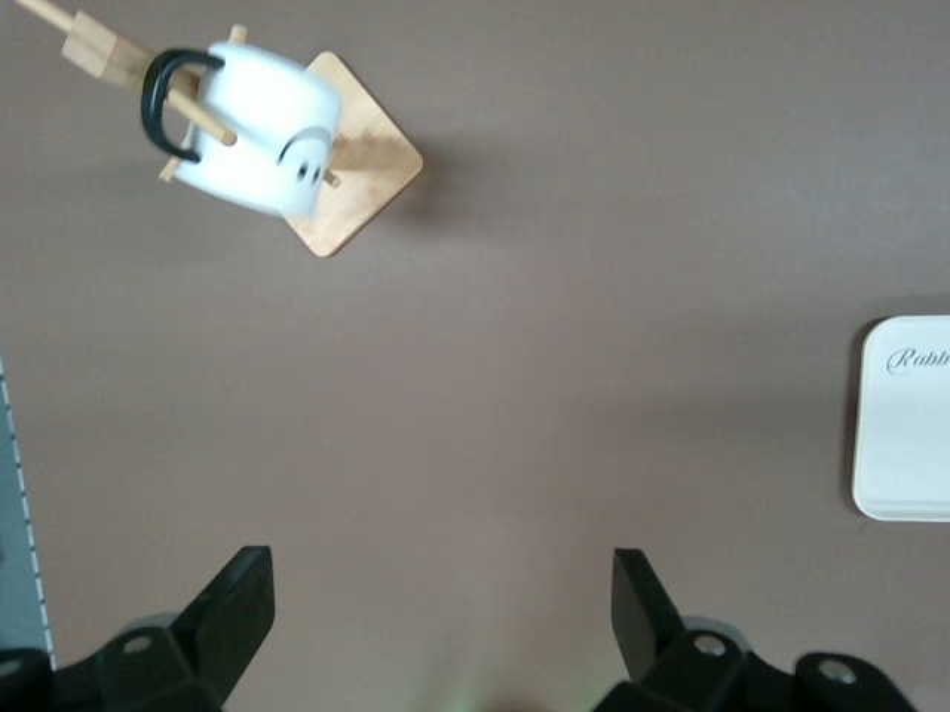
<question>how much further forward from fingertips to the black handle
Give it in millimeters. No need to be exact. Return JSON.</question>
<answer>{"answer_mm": 170}</answer>
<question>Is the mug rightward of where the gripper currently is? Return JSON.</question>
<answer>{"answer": false}</answer>
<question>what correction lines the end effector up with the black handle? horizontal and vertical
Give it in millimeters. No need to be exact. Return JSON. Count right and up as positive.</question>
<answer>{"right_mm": -167, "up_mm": 208}</answer>
